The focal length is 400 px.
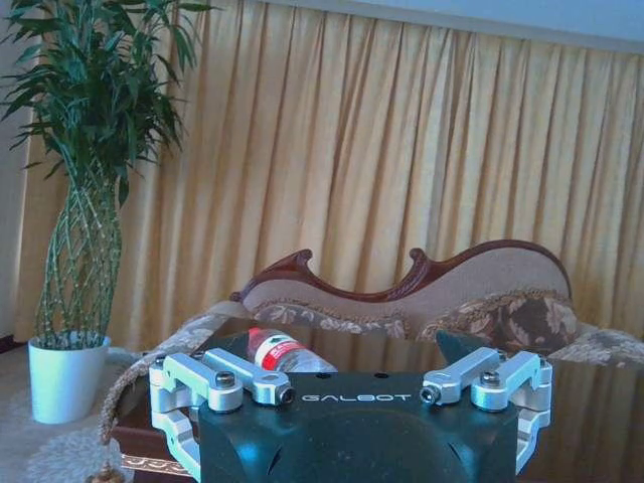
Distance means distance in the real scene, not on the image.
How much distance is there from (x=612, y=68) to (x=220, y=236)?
2.72 m

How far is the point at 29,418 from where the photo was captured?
1.77 meters

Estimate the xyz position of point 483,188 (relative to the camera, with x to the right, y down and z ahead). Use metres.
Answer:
(1.024, -0.371, 2.537)

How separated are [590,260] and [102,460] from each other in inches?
114.83

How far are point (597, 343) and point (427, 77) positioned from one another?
175.0 centimetres

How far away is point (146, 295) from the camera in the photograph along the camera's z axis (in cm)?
247.3

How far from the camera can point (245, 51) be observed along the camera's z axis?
2.44 m

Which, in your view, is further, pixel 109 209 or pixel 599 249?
pixel 599 249

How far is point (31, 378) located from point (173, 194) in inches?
47.88

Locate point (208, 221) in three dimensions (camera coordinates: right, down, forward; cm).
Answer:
(-72.4, -15.5, 249.6)

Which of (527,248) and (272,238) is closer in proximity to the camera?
(527,248)

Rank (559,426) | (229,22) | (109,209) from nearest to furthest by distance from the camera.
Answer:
(559,426)
(109,209)
(229,22)

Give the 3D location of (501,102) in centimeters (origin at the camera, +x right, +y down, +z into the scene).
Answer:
(113.4, -92.1, 251.6)

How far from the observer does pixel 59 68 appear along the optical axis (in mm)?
1660

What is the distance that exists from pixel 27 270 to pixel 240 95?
1729 mm

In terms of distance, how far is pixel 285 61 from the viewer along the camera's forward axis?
8.055 ft

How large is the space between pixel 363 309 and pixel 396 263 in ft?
2.21

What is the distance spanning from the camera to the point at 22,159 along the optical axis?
7.898ft

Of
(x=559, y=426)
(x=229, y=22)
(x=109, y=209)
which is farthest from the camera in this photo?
(x=229, y=22)

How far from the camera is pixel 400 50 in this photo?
2468 mm

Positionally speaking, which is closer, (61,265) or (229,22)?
(61,265)

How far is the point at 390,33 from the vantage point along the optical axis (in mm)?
2465

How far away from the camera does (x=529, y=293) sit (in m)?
1.75
